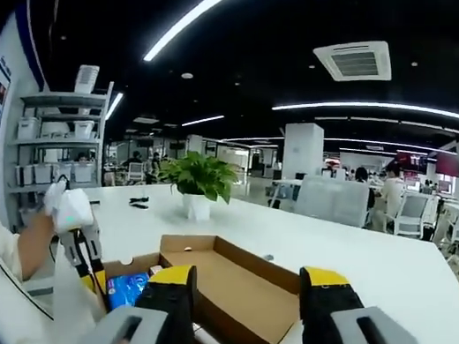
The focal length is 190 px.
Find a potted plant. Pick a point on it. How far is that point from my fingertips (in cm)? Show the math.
Where the fingertips would meet: pixel (257, 260), depth ≈ 12.8 cm
Potted plant: pixel (199, 181), depth ≈ 81.3 cm
Ahead = object depth - fingertip depth = 81.3 - 12.8 = 68.5 cm
Right of the fingertips ≈ -19.7 cm
Down from the fingertips ≈ -6.8 cm
Straight-line distance = √(ahead² + right² + down²) = √(68.5² + (-19.7)² + (-6.8)²) = 71.6 cm
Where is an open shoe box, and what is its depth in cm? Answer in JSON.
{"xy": [249, 295], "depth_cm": 26.4}
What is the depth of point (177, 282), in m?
0.084
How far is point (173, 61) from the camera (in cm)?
253.8
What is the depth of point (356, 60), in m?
1.617
